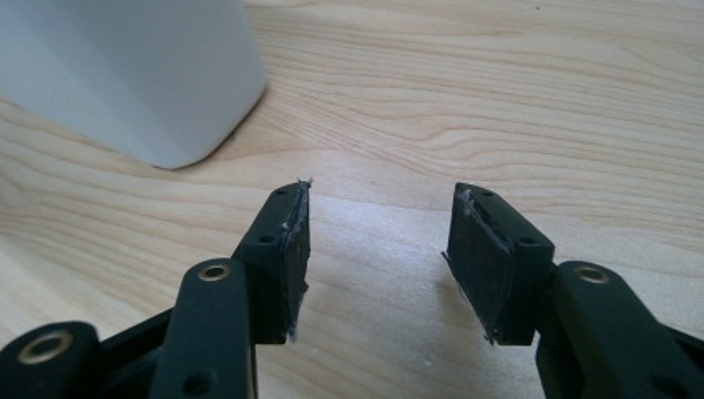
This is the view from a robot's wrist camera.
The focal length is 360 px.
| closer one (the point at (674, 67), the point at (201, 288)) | point at (201, 288) |
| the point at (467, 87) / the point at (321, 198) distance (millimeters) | 83 |
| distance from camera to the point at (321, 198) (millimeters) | 137 |
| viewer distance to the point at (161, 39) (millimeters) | 113 |
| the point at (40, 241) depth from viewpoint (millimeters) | 141 |
